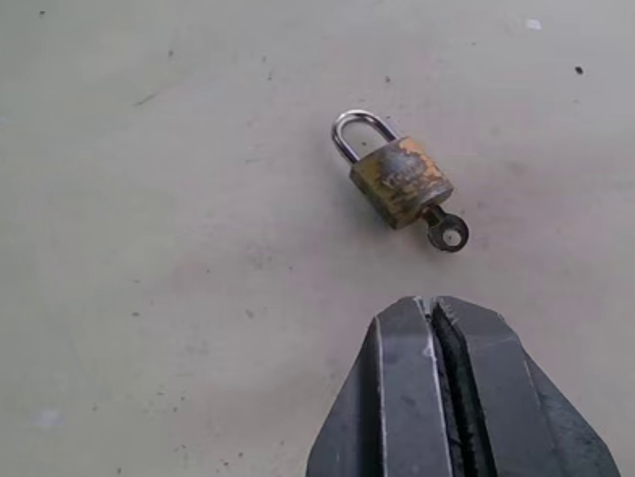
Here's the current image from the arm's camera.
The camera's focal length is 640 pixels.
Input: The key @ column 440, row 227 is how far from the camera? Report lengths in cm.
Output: 19.8
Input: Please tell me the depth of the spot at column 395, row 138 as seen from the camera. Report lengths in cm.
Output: 21.7
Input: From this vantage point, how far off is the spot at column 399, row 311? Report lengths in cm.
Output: 8.3
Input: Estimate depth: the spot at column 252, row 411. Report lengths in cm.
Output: 17.1
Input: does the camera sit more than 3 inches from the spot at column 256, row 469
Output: Yes
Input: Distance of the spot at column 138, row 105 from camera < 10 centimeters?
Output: No
